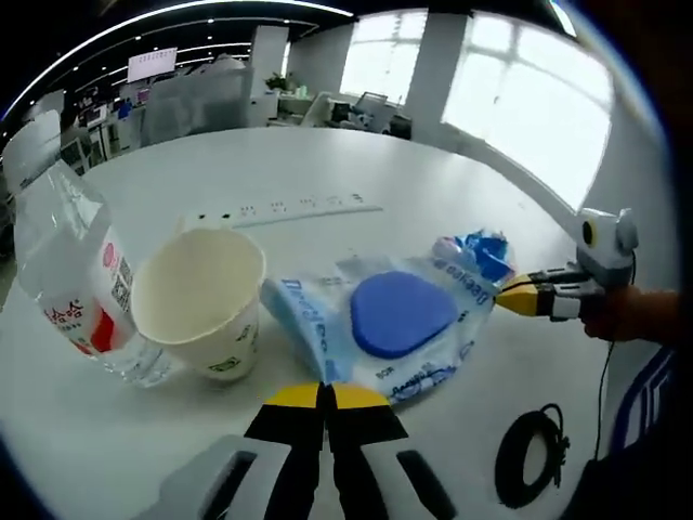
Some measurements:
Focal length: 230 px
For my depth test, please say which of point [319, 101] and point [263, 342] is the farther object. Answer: point [319, 101]
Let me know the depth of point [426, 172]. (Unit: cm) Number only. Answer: 46.4
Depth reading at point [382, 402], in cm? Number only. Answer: 8.3
